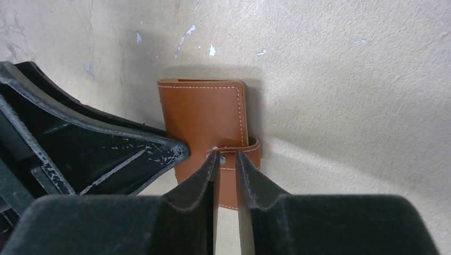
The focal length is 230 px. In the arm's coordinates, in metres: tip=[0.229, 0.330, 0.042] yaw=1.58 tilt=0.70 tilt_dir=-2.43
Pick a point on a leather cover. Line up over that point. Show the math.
Leather cover: pixel (202, 103)
Going straight down, the gripper lands at: (237, 146)
Offset right in the picture: about -0.025 m
Offset up in the picture: about 0.028 m
Picture right, in the arm's axes = (cos(yaw), sin(yaw)) = (cos(1.58), sin(1.58)) = (-0.009, 1.000)
Picture up, in the arm's axes = (-sin(yaw), cos(yaw)) = (-1.000, -0.009)
Move = offset right * picture right + offset up * picture up = -0.025 * (-0.009, 1.000) + 0.028 * (-1.000, -0.009) = (-0.028, -0.025) m
Goal = tip + move = (0.229, 0.330) + (-0.028, -0.025) = (0.201, 0.305) m
Length of the move = sqrt((-0.028)^2 + (-0.025)^2) = 0.038 m
Lined up before the move (within 0.02 m)? 0.038 >= 0.02, so no
